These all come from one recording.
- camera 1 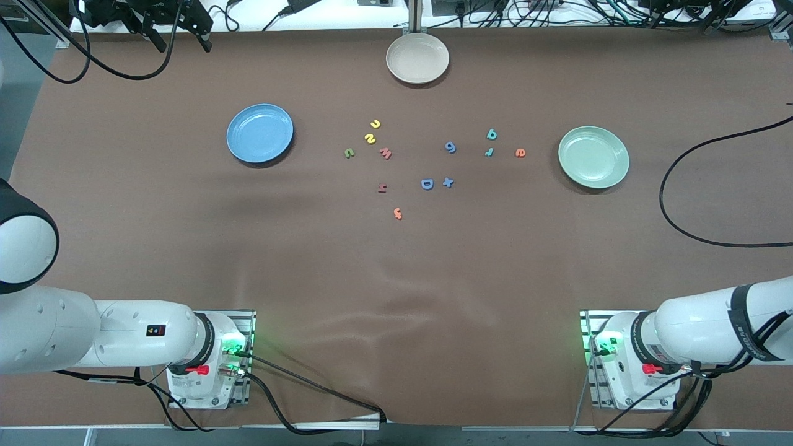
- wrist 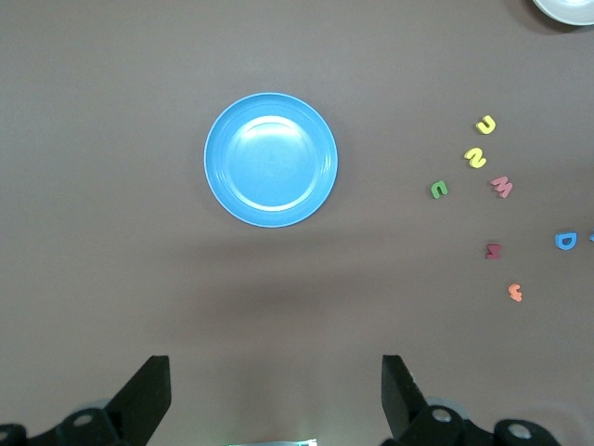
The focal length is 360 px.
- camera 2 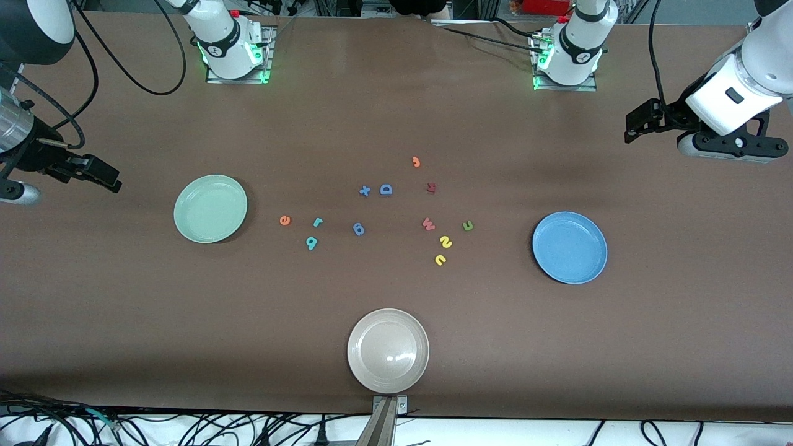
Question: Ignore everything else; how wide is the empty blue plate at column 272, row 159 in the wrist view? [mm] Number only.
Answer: 199

